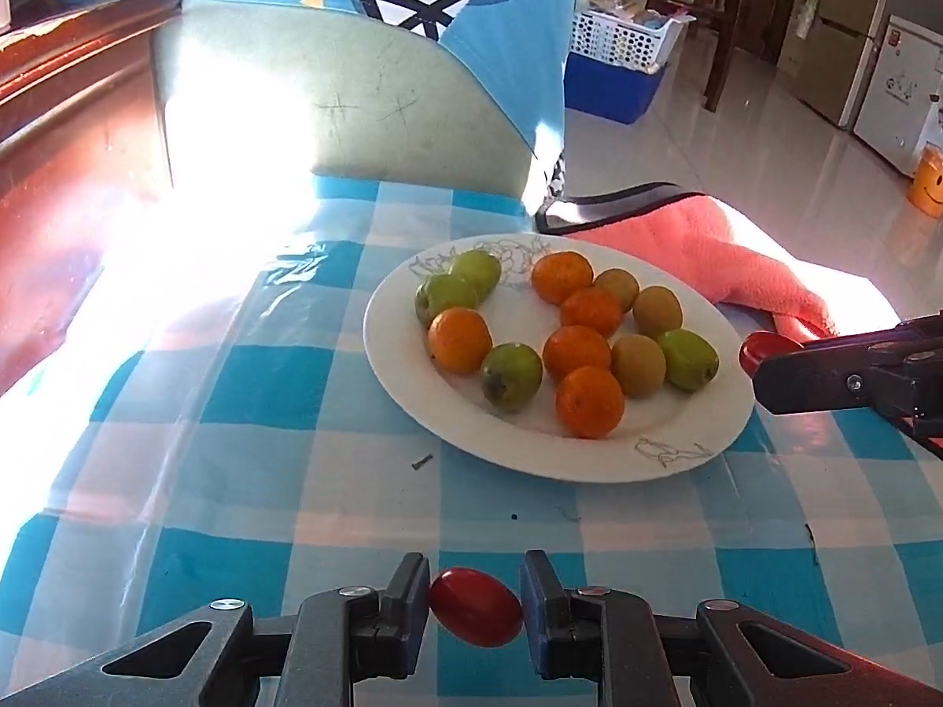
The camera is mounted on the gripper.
### Suppose you list the objects from nearest to farthest relative to the camera. Is the green fruit at [511, 373] listed earlier than the red cherry tomato at [472, 603]?
No

### Turn the image a quarter turn anticlockwise: which of the green fruit at [511, 373] or the red cherry tomato at [472, 603] is then nearer the left-hand edge?
The green fruit

### After exchanging the positions of the red cherry tomato at [472, 603] and the green fruit at [511, 373], would the camera see the green fruit at [511, 373] as the more distant of the two?
No

